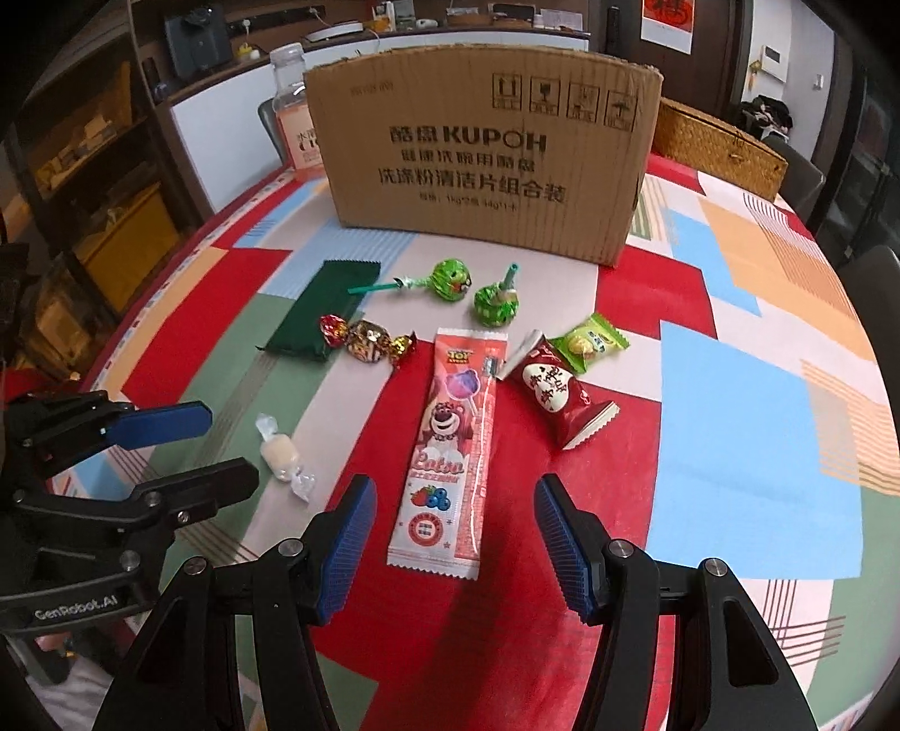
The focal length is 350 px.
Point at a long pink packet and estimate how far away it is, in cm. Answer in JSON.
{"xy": [436, 536], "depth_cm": 13.9}
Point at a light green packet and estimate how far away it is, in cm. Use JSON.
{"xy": [592, 338], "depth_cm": 17.9}
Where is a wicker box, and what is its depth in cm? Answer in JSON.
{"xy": [692, 138], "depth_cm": 33.2}
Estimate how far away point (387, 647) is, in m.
0.117
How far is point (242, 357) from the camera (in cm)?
20.7
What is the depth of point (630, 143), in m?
0.142
